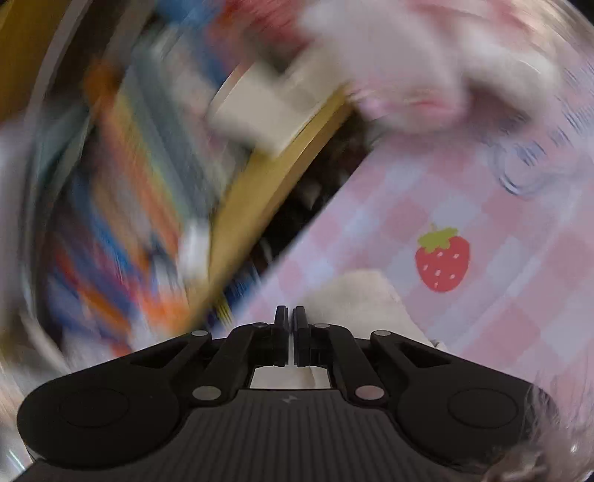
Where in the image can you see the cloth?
[356,300]

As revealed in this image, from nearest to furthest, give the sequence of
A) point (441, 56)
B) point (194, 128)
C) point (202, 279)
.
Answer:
point (441, 56)
point (194, 128)
point (202, 279)

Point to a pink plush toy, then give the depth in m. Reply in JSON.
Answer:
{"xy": [426, 55], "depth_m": 0.103}

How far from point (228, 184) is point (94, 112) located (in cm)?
16.4

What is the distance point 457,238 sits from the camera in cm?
14.0

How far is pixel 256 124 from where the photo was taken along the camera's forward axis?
8.56 inches

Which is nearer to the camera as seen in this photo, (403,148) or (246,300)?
(403,148)

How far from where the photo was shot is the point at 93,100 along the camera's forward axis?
0.191 metres

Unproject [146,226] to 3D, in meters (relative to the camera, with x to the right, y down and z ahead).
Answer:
(-0.169, -0.025, 0.303)

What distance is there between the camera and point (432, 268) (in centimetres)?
14.7

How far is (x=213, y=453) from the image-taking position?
0.035 m

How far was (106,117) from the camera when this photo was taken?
0.204 m

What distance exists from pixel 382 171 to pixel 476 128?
7.9 centimetres

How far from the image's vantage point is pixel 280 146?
23.2 centimetres

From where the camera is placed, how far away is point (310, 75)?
197 millimetres

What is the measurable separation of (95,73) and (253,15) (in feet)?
0.541

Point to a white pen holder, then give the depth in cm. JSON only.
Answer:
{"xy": [260, 108], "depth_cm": 20.8}

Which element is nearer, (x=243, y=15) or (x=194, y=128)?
(x=243, y=15)

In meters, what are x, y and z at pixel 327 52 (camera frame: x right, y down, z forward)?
(0.025, -0.119, 0.137)

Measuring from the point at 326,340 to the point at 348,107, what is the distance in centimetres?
18.7
